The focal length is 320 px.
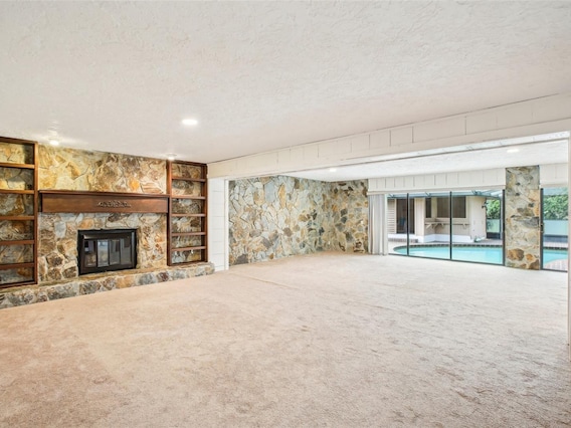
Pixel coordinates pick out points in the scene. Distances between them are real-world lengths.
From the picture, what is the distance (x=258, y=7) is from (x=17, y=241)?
4.83m

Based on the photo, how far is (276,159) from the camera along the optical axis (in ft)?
17.6

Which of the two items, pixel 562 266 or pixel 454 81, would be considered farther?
pixel 562 266

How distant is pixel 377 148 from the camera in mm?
4039

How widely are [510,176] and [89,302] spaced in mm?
8436

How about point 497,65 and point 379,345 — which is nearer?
point 497,65

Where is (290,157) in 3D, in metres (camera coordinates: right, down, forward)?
(0.07, -0.92, 5.14)

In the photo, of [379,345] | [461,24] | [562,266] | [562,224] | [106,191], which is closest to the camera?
[461,24]

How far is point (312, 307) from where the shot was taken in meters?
4.18

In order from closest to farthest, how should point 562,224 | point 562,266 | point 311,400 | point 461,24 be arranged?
point 461,24, point 311,400, point 562,266, point 562,224

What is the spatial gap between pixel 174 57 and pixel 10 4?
830mm

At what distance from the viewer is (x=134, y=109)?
3.16 m

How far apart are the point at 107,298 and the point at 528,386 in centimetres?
491

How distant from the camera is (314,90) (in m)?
2.72

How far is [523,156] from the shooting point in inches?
225

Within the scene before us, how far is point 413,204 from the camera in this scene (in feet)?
46.8

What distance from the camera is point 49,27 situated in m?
1.76

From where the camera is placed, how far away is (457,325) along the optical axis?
356 cm

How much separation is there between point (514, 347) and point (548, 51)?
2.51 metres

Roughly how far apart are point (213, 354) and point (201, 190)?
4.58m

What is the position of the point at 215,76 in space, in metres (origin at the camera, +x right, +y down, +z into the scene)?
(-0.53, -1.04, 2.40)

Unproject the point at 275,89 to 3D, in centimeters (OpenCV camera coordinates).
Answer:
(-8, -105, 269)

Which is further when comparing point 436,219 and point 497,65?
point 436,219
